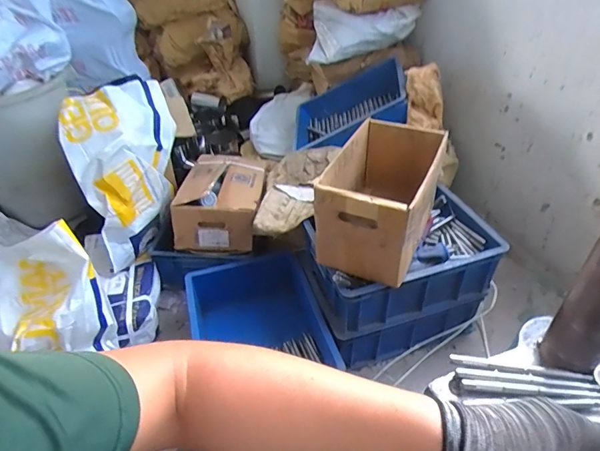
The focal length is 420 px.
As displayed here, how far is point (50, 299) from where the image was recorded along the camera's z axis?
3.075 ft

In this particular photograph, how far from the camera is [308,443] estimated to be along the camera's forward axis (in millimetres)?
365

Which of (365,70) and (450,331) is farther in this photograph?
(365,70)

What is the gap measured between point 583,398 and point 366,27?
1.255 meters

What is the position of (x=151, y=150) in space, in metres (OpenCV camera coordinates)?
(-0.402, -0.202, 1.130)

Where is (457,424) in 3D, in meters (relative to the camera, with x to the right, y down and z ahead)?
(0.128, 0.162, 0.340)

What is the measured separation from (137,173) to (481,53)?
106.8 centimetres

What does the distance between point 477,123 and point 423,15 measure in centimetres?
42.9

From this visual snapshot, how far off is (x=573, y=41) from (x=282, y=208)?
2.672 feet

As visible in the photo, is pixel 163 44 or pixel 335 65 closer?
pixel 335 65

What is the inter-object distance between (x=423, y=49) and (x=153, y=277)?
121.1cm

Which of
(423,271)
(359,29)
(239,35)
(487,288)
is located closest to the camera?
(423,271)

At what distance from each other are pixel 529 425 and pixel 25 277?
40.48 inches

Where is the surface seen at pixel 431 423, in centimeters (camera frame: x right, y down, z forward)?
(10.7, 16.0, 34.0)

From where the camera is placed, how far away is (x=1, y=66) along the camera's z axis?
49.28 inches

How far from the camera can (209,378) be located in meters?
0.357

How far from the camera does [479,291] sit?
0.987 m

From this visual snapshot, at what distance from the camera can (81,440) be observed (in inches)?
10.86

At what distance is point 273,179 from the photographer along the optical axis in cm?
118.0

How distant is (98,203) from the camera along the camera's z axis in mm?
1102

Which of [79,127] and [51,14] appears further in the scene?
[51,14]

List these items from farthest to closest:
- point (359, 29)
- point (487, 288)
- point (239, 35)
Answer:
point (239, 35)
point (359, 29)
point (487, 288)

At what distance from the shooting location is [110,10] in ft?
4.748
